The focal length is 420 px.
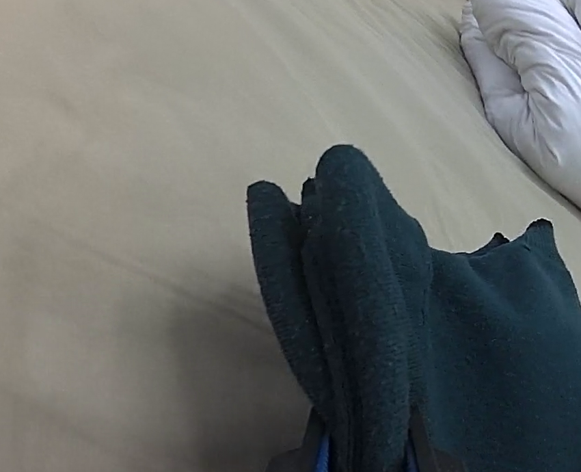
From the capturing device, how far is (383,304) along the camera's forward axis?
10.7 centimetres

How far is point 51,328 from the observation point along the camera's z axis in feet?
0.518

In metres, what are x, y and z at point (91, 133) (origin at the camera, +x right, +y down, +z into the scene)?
(-0.117, -0.062, 0.220)

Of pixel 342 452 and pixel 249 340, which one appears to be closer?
pixel 342 452

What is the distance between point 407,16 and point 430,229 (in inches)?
25.23

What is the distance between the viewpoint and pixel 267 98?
33.0cm

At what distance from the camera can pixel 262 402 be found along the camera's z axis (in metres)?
0.192

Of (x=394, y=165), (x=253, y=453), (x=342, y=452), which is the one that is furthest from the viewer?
(x=394, y=165)

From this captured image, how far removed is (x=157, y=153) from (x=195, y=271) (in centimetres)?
7.9

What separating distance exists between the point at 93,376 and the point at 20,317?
0.139ft

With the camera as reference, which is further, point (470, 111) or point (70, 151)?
point (470, 111)

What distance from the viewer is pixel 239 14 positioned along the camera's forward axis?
38.5 cm

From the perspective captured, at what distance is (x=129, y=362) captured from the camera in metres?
0.170

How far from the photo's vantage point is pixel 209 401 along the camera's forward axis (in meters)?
0.179

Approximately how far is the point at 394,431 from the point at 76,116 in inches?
9.21

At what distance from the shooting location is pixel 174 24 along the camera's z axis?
1.041 feet

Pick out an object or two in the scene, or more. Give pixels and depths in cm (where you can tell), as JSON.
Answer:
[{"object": "dark green knit garment", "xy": [506, 353]}, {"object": "white pillow", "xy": [575, 107], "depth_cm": 56.6}, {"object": "beige bed", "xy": [55, 141], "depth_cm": 20.4}]

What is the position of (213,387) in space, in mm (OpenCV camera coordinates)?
(-38, 69, 185)
